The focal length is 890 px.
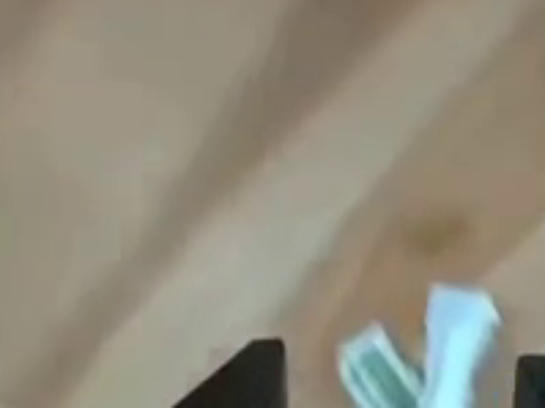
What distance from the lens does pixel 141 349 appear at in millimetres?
273

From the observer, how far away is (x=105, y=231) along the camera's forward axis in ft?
0.85

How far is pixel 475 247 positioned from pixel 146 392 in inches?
4.46

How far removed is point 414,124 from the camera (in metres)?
0.23

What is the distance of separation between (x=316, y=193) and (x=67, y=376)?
0.10 meters

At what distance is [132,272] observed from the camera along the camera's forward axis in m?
0.26

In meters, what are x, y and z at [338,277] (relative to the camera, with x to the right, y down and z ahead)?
(0.019, 0.021, 0.253)

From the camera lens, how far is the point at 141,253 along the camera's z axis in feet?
0.85

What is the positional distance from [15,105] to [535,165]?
5.52 inches

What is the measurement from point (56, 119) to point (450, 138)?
106mm

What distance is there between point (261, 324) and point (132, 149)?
6.4 cm

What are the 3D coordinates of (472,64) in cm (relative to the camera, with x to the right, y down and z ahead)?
(5.0, -3.5, 22.2)

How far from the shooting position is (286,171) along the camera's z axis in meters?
0.24

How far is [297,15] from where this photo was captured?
0.733 ft

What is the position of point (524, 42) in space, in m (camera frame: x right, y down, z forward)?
(0.062, -0.040, 0.217)

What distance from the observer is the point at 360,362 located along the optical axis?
26.2 centimetres

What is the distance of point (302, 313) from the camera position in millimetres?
260

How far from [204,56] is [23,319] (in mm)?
104
